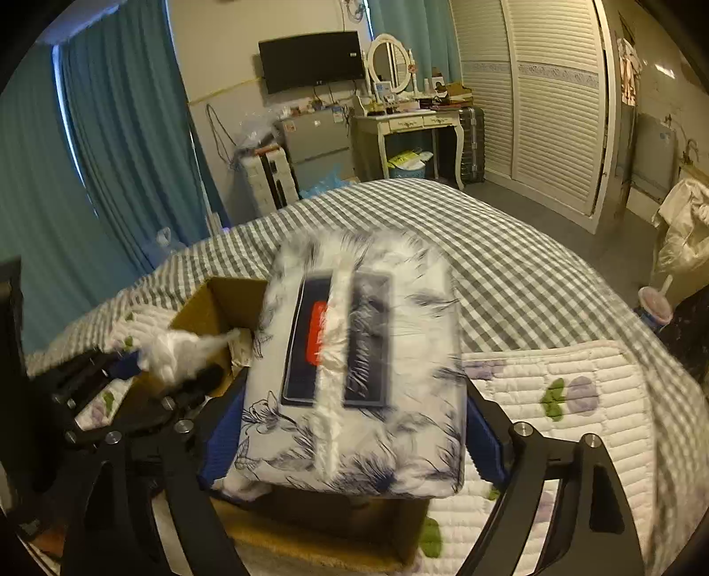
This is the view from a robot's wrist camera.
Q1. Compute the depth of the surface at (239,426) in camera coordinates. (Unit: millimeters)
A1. That's 84 mm.

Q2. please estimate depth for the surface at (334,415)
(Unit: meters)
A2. That's 0.082 m.

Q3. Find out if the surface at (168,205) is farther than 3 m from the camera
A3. no

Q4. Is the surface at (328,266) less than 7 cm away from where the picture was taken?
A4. no

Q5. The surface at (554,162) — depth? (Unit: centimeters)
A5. 144.5 cm, roughly.

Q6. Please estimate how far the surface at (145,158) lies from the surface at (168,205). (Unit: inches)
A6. 16.8 in or so.

